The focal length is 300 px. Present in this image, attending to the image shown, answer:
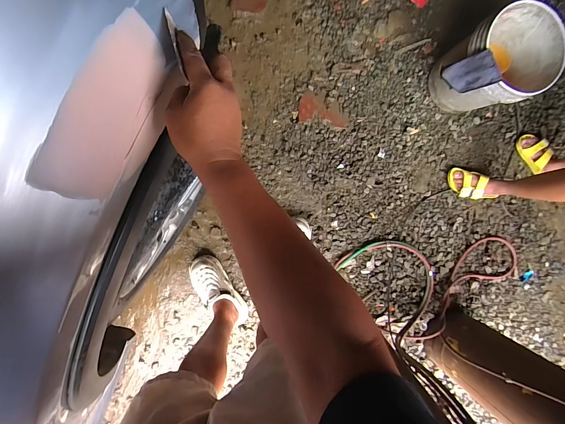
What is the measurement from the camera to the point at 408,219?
125.0 centimetres

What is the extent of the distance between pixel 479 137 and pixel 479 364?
0.881 metres

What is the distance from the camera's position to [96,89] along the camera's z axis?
29.2 cm

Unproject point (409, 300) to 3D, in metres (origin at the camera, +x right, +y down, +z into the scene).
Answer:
(0.526, 0.365, 1.252)

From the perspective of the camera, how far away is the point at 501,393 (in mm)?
947

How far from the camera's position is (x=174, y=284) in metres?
1.153

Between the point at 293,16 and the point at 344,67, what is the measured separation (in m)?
0.283

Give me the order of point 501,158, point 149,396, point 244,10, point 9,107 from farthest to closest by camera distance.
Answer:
point 501,158 > point 244,10 > point 149,396 > point 9,107

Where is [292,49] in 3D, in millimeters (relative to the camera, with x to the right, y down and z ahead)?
(38, -646, 1174)

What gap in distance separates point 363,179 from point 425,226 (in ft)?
1.084

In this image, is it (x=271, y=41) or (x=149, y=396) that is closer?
(x=149, y=396)

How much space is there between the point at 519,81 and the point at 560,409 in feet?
3.458

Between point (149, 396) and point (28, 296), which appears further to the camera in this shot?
point (149, 396)

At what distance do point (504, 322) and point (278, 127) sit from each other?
51.83 inches

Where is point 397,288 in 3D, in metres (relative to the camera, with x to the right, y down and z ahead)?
(0.474, 0.314, 1.245)

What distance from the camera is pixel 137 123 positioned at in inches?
13.31

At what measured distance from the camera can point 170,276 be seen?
114.7 centimetres

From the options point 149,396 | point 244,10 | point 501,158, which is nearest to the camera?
point 149,396

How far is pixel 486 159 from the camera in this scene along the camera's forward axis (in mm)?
1272

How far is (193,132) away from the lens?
0.327 meters

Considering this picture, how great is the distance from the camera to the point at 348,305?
283mm

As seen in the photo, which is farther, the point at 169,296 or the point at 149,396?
the point at 169,296

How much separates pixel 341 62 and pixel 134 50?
41.27 inches
